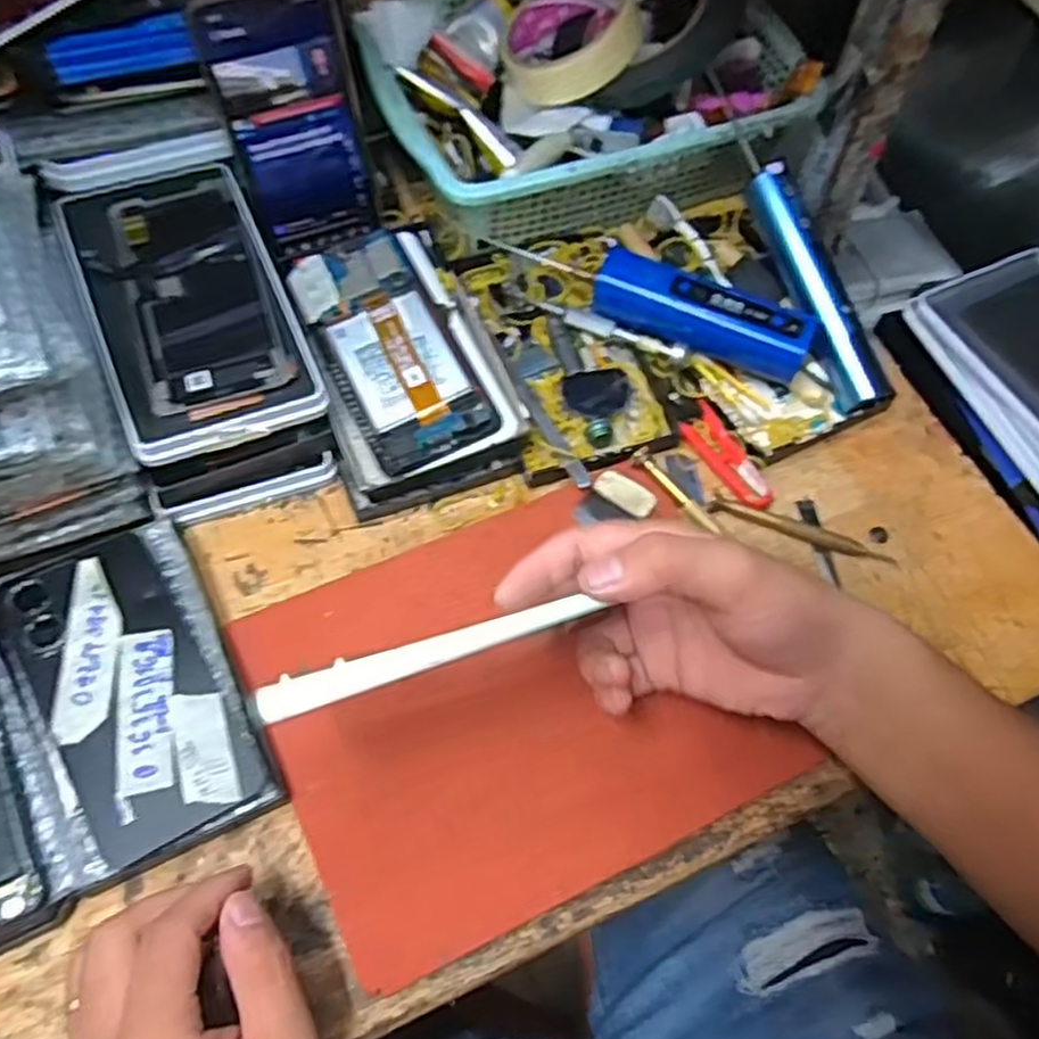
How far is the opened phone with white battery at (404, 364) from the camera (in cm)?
47.5
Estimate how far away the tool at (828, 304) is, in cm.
49.3
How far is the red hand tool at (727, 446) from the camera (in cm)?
48.3
